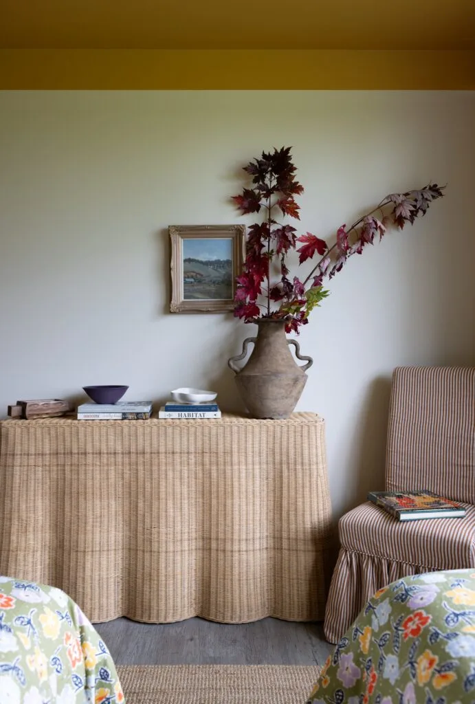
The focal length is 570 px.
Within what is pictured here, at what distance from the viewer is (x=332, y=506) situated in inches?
111

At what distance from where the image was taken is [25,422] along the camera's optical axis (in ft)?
8.06

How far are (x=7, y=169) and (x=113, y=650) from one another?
2.21 meters

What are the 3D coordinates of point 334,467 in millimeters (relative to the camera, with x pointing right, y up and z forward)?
(479, -569, 2816)

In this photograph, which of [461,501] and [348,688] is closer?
[348,688]

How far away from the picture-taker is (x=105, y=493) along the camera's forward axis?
242cm

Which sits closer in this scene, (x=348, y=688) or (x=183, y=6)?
(x=348, y=688)

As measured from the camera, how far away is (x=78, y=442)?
7.96 feet

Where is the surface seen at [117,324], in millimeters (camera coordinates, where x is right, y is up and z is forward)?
(-586, 136, 2793)

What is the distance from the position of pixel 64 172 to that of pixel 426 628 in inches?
98.4

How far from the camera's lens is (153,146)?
2791mm

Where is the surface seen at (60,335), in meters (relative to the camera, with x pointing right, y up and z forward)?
(-0.87, 0.08, 2.79)

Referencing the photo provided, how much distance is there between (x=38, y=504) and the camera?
242 centimetres

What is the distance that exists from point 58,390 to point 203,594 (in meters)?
1.18

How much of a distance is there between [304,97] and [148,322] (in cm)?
135

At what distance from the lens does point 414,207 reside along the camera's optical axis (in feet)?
8.98

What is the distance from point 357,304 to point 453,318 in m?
0.48

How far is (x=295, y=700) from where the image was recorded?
1.87 m

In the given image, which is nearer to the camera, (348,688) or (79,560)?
(348,688)

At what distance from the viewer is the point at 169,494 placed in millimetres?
2420

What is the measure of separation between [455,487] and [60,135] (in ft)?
8.09
